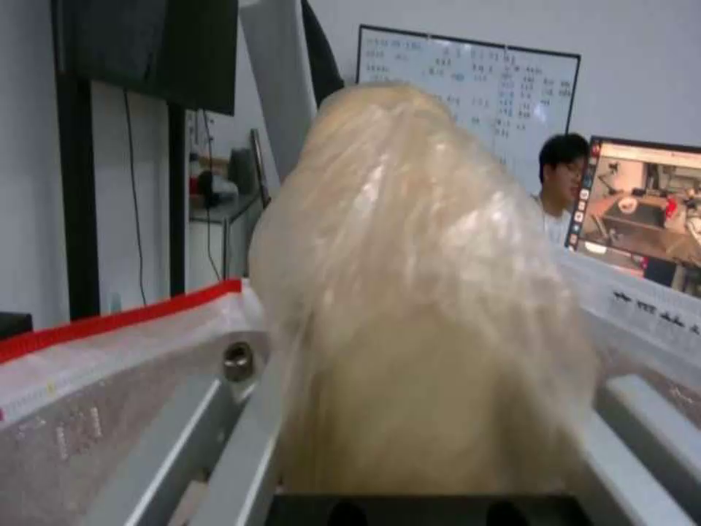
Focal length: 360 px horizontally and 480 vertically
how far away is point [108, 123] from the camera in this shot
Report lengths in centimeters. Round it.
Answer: Roughly 97 cm from the viewpoint.
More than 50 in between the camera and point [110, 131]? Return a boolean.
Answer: False
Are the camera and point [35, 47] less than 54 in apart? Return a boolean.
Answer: True
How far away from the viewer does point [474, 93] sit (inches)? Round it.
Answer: About 103 in.
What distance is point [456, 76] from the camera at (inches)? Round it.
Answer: It's roughly 101 in from the lens.
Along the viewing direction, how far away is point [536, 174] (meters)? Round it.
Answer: 2.81 m, roughly.
